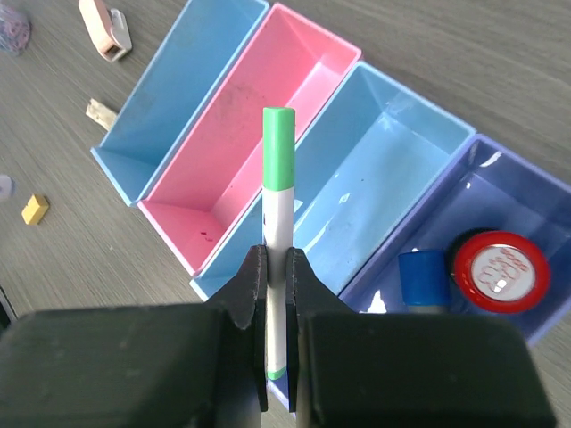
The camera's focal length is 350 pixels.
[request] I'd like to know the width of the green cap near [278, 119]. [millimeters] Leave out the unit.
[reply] 11
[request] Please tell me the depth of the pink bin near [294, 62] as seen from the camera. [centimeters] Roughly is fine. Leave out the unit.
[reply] 26
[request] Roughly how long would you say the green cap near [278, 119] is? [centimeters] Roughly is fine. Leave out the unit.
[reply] 3
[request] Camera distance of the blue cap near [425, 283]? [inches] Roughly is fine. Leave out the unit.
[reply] 8
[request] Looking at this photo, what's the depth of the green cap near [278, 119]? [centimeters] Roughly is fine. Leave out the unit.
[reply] 13
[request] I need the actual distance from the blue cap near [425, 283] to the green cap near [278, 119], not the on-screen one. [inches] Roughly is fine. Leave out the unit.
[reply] 5
